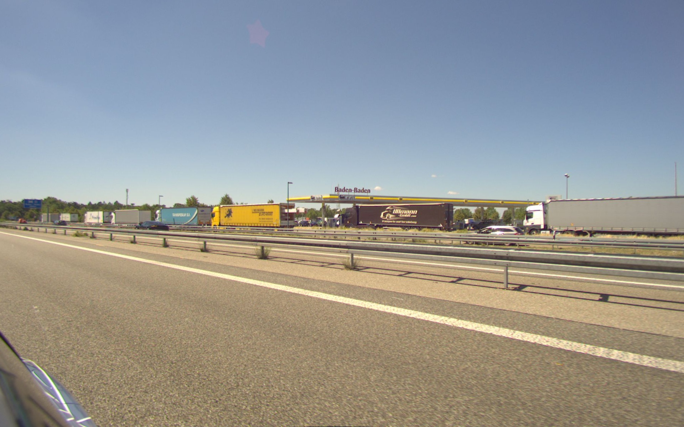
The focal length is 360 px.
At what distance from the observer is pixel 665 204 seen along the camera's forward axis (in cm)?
3140

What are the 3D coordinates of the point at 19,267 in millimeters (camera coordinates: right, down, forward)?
(-9602, 1625, 10756)

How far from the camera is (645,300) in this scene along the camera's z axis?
19.8 ft

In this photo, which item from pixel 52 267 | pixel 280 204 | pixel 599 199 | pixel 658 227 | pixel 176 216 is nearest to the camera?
pixel 52 267

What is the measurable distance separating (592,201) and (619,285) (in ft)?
112

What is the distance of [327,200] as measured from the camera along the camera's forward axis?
5777 centimetres

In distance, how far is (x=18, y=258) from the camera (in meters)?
13.3

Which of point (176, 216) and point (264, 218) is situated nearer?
point (264, 218)

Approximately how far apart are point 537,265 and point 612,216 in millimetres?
36022

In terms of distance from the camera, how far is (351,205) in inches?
2697

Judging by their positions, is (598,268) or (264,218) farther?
(264,218)

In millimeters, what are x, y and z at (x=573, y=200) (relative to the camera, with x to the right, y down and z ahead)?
(24363, -1193, 36658)

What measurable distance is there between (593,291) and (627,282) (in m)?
2.13

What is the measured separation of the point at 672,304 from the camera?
18.8 ft

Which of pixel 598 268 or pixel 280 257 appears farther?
pixel 280 257

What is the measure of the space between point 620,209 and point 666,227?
11.8 feet

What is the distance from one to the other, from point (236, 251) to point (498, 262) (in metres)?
11.2

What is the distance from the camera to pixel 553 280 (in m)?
7.99

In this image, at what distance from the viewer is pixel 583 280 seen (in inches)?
319

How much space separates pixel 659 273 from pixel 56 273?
12.9 meters

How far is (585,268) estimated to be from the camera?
5920mm

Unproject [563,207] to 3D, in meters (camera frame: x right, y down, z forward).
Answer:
(23.80, -0.52, 37.24)

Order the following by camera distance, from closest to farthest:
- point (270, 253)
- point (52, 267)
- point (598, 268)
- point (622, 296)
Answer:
point (598, 268)
point (622, 296)
point (52, 267)
point (270, 253)
